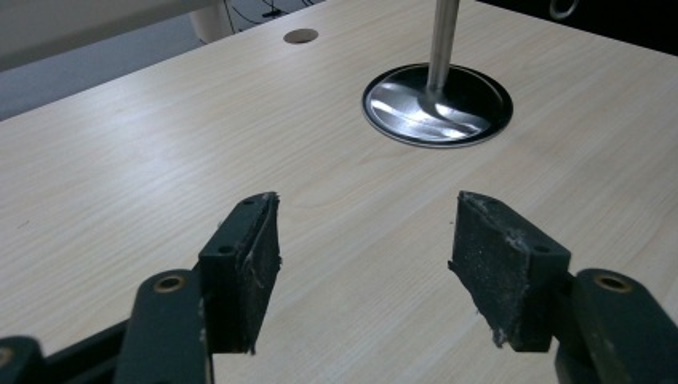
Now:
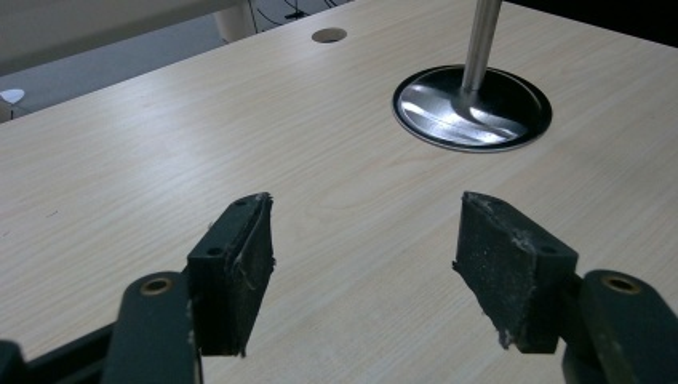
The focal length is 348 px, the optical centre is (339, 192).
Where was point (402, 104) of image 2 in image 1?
[371, 103]
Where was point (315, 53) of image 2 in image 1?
[288, 54]
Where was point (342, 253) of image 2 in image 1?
[314, 250]
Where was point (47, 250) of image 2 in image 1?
[19, 260]
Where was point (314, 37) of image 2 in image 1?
[286, 39]
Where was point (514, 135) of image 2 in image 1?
[477, 130]
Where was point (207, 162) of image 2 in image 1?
[180, 166]
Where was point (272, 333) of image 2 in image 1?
hidden
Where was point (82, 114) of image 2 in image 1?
[52, 122]
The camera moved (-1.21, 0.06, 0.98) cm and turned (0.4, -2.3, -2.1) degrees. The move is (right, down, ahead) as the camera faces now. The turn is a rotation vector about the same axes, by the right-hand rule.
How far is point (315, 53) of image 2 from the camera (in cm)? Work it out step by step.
Same point in image 1: (288, 54)
Lens distortion: small
Corrected for the turn = (288, 54) rotated by (-0.4, 2.3, 2.1) degrees = (307, 56)
Parallax in x = 307 - 315 = -8 px, too small to triangulate
Estimated depth ≈ 45.2 cm
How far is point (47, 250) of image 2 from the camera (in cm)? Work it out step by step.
Same point in image 1: (19, 260)
Lens distortion: small
Corrected for the turn = (19, 260) rotated by (-0.4, 2.3, 2.1) degrees = (41, 249)
Parallax in x = 41 - 47 = -6 px, too small to triangulate
Estimated depth ≈ 26.0 cm
